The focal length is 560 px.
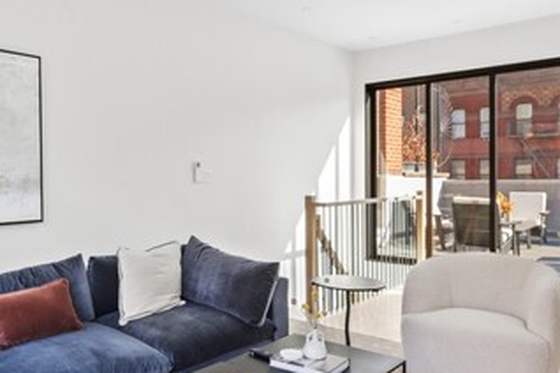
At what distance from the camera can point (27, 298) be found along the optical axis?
2.75 metres

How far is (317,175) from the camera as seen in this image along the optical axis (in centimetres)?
638

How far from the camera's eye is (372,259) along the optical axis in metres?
6.83

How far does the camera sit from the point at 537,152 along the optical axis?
6.27m

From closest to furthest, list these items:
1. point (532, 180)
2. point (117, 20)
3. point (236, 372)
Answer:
1. point (236, 372)
2. point (117, 20)
3. point (532, 180)

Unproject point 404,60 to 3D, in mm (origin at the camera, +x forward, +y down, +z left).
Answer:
(6848, -1482, -1414)

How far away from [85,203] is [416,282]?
7.32ft

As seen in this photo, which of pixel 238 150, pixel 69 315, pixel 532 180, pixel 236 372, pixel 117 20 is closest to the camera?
pixel 236 372

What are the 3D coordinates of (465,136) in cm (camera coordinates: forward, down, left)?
(661, -56, -203)

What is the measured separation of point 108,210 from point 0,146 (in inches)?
36.8

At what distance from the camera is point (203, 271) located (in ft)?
11.8

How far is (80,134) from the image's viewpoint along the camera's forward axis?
12.0 feet

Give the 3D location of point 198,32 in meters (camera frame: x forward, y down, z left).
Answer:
(4.68, -1.31, 0.71)

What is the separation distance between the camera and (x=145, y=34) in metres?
4.17

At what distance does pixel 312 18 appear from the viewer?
5.53 m

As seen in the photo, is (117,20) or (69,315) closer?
(69,315)

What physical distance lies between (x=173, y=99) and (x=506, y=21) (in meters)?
3.70

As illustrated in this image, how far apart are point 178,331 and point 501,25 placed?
16.3 ft

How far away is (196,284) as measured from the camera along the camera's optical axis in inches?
141

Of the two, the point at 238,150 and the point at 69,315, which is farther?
the point at 238,150

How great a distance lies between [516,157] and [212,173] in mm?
3445

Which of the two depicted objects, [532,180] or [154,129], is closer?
[154,129]

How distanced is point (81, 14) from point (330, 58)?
355cm
